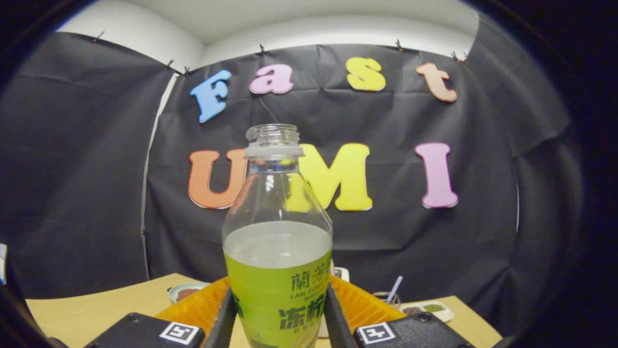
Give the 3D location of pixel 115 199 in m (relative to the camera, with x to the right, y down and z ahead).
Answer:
(-0.925, 0.109, 0.638)

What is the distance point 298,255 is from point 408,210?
64.7 centimetres

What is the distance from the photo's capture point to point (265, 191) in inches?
4.04

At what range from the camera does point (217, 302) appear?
0.288ft

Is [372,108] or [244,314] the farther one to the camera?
[372,108]

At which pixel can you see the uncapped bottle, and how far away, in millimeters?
(277, 267), 86 millimeters

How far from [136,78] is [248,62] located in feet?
2.316

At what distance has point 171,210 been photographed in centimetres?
75.7

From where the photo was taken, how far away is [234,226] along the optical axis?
0.318ft

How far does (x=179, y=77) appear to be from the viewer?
1034 mm

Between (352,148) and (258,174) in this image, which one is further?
(352,148)

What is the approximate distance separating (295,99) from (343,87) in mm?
216

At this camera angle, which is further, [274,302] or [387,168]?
[387,168]

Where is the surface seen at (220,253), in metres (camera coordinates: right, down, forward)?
(-0.340, 0.354, 0.686)

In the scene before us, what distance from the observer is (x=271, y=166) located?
0.107 metres

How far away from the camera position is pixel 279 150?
106 mm

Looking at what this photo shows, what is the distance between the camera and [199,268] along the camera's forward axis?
0.683 m

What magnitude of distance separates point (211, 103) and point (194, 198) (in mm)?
557

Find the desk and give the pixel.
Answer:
(80,317)
